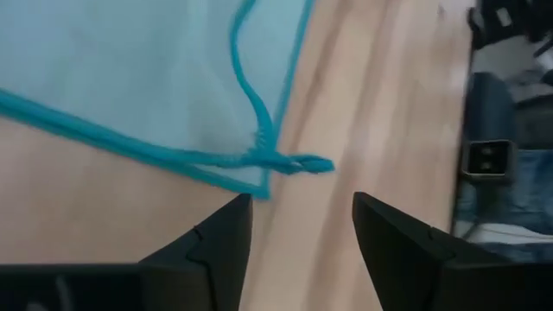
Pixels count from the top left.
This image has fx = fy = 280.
deeper of the spot at column 451, row 228 and the spot at column 271, row 57:
the spot at column 451, row 228
estimated depth of the spot at column 275, row 195:
170 millimeters
sensor-to-spot at column 87, row 191 distance:
114 millimeters
range to the spot at column 451, row 41:
345 millimeters
distance from the spot at column 451, row 222 to the spot at column 451, row 228:
7 millimeters
more remote of the spot at column 28, row 240 and the spot at column 451, row 222:
the spot at column 451, row 222
